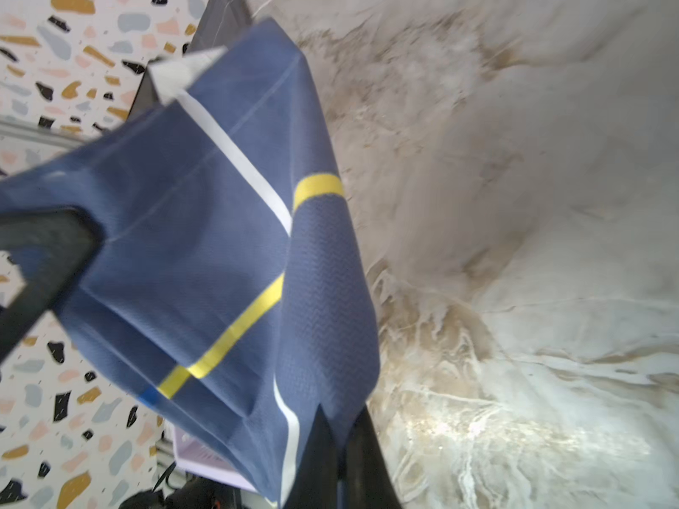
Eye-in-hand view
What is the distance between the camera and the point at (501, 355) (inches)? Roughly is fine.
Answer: About 8 in.
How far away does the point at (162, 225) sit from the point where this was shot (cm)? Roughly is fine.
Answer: The point at (162, 225) sits about 13 cm away.
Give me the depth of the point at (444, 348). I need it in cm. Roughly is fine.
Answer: 24 cm or so.
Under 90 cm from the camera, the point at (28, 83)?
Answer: Yes
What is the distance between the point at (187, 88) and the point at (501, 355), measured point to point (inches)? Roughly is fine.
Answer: It's about 10 in.
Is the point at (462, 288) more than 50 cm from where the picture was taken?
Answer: No
